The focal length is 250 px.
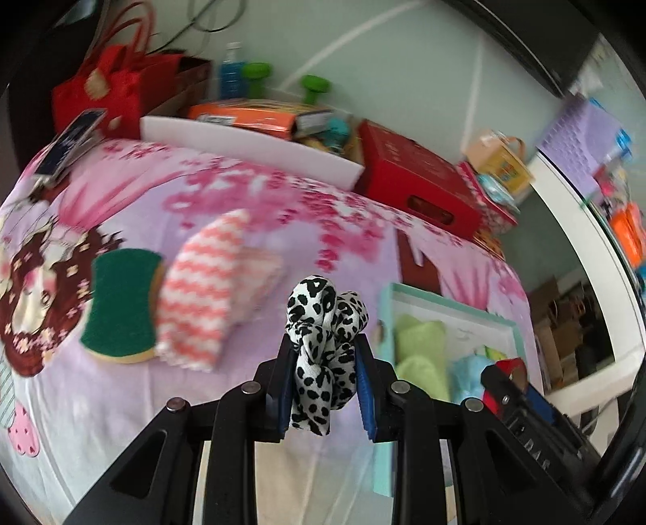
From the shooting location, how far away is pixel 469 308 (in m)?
0.310

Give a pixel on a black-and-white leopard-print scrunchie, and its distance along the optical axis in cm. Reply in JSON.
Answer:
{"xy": [323, 343], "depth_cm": 10.0}

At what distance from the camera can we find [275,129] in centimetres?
33.3

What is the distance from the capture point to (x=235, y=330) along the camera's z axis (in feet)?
0.698

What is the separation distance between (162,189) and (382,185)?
390 mm

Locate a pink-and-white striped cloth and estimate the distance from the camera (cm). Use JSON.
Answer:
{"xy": [206, 287], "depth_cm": 18.7}

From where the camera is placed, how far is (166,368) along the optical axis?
6.65 inches

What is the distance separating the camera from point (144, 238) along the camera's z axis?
0.218 m

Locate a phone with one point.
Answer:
[71, 141]

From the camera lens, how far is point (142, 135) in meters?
0.305

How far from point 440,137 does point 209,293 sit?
751mm

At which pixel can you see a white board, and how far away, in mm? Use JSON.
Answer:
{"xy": [250, 145], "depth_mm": 349}

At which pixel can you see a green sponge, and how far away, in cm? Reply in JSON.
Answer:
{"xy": [121, 299], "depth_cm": 15.2}

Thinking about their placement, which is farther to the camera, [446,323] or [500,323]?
[500,323]

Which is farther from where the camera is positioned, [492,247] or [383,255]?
[492,247]

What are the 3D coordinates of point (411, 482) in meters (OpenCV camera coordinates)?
(0.020, 0.047, 0.039)

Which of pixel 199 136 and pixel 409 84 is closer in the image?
pixel 199 136

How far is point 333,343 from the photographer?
0.106 metres

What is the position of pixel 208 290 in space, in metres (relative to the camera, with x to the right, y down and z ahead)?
(-0.092, 0.010, 0.187)

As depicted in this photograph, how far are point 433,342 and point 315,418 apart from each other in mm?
182

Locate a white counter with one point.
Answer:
[586, 250]

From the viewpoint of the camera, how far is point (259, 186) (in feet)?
1.061

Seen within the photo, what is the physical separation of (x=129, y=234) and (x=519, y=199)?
1.002 metres
